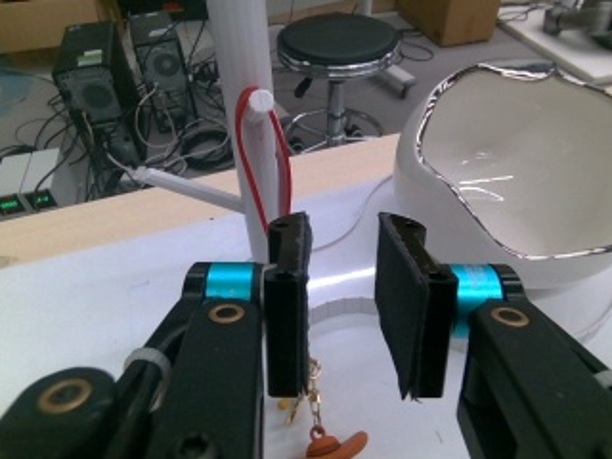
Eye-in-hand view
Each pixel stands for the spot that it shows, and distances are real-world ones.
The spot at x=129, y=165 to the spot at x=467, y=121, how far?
1.39 m
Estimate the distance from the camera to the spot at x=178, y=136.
1.55 m
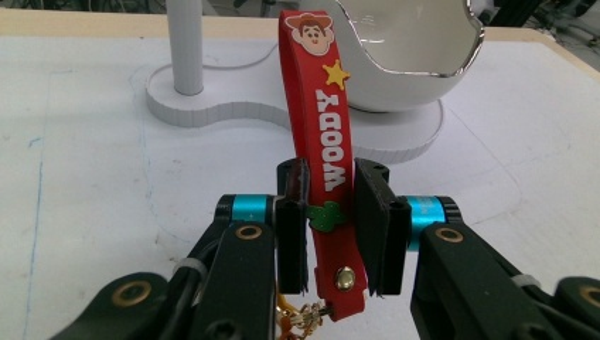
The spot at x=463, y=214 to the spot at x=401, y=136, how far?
0.07 m
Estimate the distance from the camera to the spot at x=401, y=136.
0.24 m
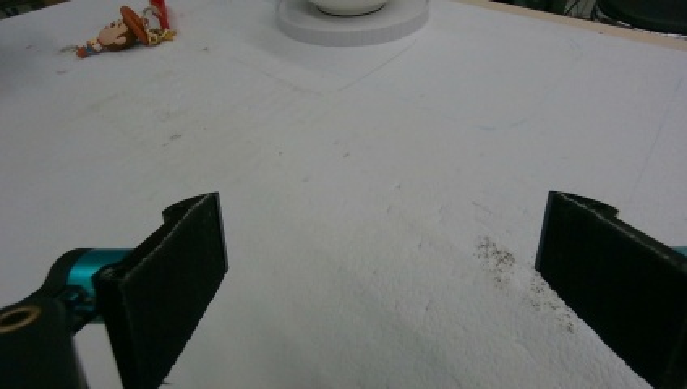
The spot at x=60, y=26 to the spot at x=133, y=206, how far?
0.37 m
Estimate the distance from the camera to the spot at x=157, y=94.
0.30 m
